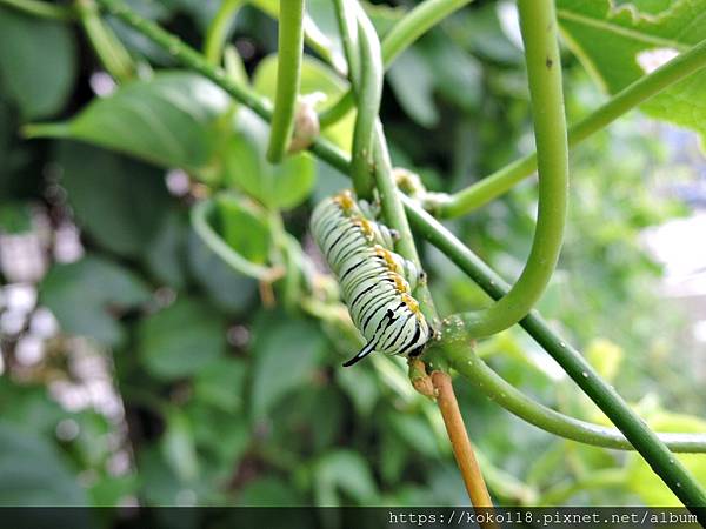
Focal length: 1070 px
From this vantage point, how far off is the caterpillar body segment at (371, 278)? 17.3 centimetres
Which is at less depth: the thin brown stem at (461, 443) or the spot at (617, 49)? the thin brown stem at (461, 443)
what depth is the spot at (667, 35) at 22.8 centimetres
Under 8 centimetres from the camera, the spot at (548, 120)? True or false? false
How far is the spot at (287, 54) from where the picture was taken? 19.0 centimetres
